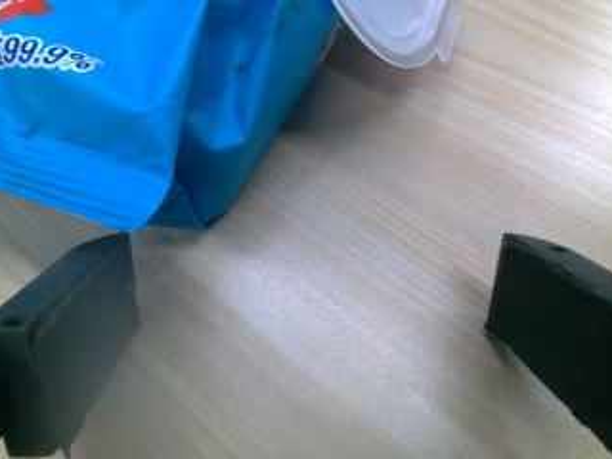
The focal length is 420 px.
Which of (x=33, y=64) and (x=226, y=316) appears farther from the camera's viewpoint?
(x=226, y=316)

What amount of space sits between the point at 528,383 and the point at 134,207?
0.308 feet

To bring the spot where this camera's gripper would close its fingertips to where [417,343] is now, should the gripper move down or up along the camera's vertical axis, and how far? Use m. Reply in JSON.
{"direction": "down", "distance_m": 0.021}

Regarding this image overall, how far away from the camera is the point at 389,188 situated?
0.398 feet

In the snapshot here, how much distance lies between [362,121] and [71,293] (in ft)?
0.33

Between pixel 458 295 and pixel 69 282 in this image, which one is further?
pixel 458 295

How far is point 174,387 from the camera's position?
93 millimetres

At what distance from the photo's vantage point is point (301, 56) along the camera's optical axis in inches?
3.91

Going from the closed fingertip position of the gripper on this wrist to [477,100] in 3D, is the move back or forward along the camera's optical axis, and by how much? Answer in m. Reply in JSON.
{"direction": "forward", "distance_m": 0.027}

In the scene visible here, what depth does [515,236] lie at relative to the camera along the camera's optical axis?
0.09m

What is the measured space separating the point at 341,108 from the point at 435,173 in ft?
0.12

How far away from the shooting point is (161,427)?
8.9cm

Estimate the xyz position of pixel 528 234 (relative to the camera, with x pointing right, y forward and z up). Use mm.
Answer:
(60, 117, -1)

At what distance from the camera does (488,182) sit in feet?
0.41

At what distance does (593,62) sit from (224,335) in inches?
6.08

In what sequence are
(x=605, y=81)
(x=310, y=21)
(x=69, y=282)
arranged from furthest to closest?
1. (x=605, y=81)
2. (x=310, y=21)
3. (x=69, y=282)

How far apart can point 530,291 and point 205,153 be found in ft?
0.23

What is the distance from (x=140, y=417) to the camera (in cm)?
8.9

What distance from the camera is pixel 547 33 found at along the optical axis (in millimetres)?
157

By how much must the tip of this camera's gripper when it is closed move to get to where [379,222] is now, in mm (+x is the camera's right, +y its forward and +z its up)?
(19, 3, 8)

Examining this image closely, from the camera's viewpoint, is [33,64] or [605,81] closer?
[33,64]

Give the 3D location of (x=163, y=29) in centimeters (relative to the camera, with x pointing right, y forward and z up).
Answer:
(-2.9, 8.2, 4.1)

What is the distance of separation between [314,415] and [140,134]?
6.9cm

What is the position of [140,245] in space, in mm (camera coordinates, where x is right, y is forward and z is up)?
(-44, 109, -4)

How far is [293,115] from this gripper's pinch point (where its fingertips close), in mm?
47

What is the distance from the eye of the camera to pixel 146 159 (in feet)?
0.24

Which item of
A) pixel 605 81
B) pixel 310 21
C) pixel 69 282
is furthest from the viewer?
pixel 605 81
